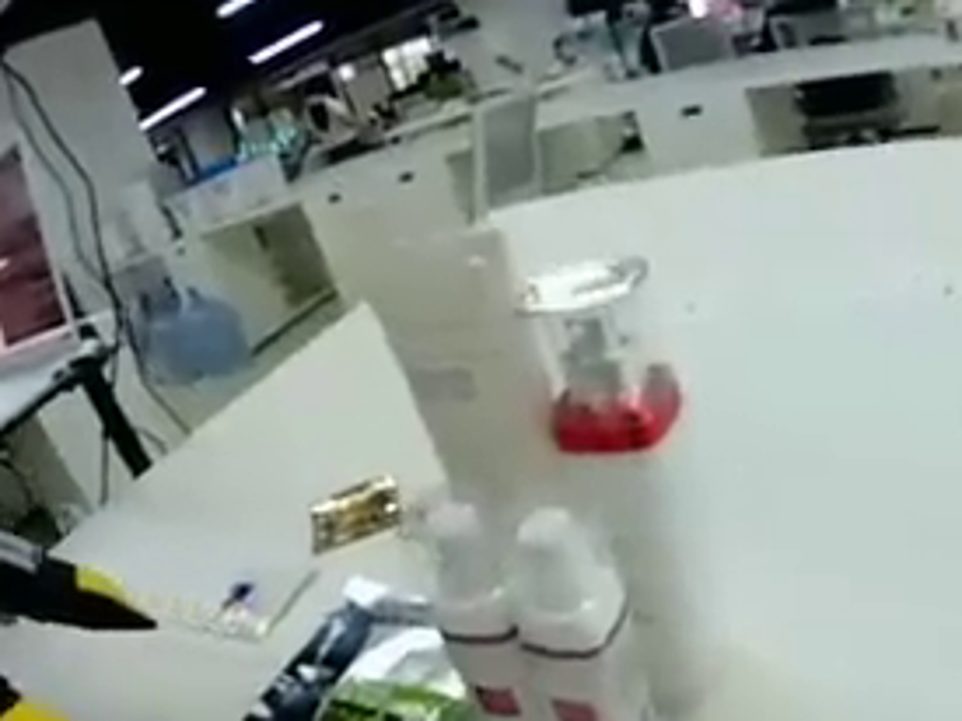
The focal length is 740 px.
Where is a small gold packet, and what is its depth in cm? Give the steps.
Position in the image: (355, 512)
Edge pixels: (313, 526), (399, 497)
Span in pixels = √((399 − 313)² + (526 − 497)²) = 91 px
True span ≈ 6.2 cm
Distance = focal length × true span / span in pixels = 740 × 6.2 / 91 = 50.4 cm
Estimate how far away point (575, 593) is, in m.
0.20
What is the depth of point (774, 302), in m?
0.53
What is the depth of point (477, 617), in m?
0.22
